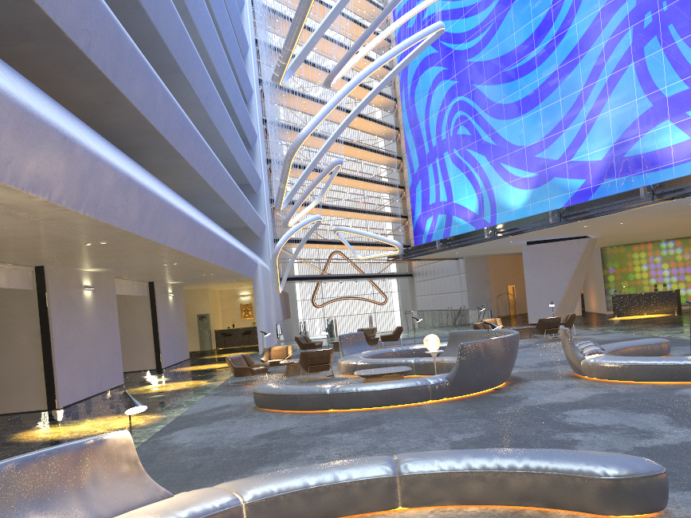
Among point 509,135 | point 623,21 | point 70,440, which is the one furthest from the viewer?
point 509,135

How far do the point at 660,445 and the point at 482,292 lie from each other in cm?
4062

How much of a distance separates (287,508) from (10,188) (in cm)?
476

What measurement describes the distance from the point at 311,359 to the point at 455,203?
22.1m

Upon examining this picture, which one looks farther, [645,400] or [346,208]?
[346,208]

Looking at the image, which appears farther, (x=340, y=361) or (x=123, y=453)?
(x=340, y=361)

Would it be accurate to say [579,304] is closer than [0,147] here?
No

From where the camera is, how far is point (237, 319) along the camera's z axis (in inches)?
1750

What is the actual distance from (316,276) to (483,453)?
4321 cm

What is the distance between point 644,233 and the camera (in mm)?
34469

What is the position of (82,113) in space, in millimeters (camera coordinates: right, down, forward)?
(-5982, -3297, 16401)

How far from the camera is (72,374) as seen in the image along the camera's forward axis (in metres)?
17.8

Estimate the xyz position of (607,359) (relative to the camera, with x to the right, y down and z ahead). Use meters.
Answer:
(4.79, 1.83, 12.75)

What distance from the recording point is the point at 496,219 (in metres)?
34.2

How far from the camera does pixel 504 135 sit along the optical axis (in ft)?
109

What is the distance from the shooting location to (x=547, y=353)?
19085 millimetres

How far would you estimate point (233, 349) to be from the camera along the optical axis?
37.8 m

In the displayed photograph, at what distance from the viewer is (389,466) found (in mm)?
6082

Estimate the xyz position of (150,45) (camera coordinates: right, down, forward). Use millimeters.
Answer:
(-5180, -5666, 19211)

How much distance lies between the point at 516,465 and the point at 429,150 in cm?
3578

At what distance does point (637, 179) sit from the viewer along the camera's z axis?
25170mm

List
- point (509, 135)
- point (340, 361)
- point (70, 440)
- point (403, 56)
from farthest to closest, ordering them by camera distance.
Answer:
1. point (403, 56)
2. point (509, 135)
3. point (340, 361)
4. point (70, 440)

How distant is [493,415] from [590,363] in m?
3.62
